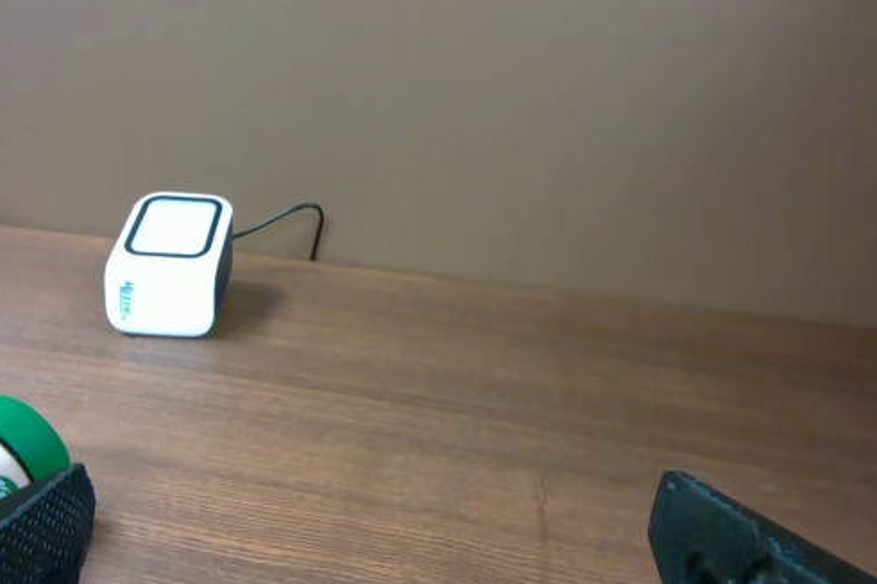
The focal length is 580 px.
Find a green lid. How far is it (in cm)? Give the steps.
Position in the image: (2, 414)
Edge pixels: (6, 447), (33, 409)
Span in the image = sqrt((33 - 6)**2 + (447 - 409)**2) = 47 px
Actual span ~ 2.2 cm
Distance from the camera = focal length * actual span / span in the image = 580 * 2.2 / 47 = 27.1 cm
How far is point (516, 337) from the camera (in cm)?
52.7
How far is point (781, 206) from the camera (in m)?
0.559
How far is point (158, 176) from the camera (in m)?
0.629
